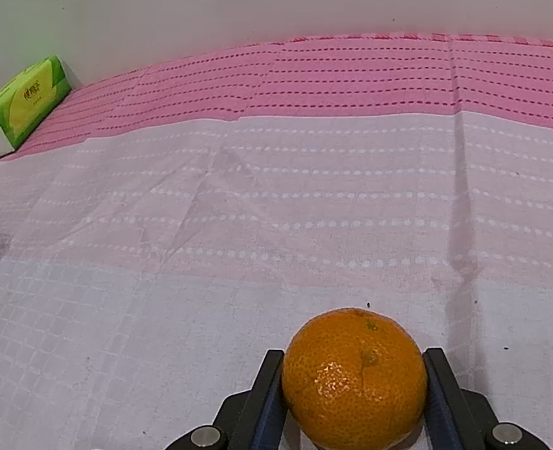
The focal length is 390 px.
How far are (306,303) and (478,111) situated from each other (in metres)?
0.163

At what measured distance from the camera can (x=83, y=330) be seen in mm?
163

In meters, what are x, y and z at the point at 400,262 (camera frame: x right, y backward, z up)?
(0.048, -0.147, -0.014)

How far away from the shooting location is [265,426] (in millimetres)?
79

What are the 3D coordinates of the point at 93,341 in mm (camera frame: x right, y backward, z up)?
(-84, -158, -49)

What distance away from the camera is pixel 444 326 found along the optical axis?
0.401ft

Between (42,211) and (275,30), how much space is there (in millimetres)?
264

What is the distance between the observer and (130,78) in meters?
0.400

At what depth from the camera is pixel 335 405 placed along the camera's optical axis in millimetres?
86

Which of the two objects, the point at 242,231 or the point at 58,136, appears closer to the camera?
the point at 242,231

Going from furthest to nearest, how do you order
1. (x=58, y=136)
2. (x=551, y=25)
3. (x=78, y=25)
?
(x=78, y=25) > (x=58, y=136) > (x=551, y=25)

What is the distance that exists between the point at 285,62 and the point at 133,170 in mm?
155

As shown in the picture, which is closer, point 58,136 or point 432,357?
point 432,357

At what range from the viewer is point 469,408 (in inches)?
2.94

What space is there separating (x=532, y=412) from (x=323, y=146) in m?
0.169

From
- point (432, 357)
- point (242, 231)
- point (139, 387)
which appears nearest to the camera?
point (432, 357)

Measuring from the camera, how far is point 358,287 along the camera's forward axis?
0.144m

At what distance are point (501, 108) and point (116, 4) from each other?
0.400m

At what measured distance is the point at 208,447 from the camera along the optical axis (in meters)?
0.071

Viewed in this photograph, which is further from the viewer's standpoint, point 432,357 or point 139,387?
point 139,387

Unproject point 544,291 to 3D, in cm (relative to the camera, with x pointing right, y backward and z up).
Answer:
(9.8, -11.9, -2.3)

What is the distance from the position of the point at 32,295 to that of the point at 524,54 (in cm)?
39.0

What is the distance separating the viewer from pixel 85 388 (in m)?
0.141
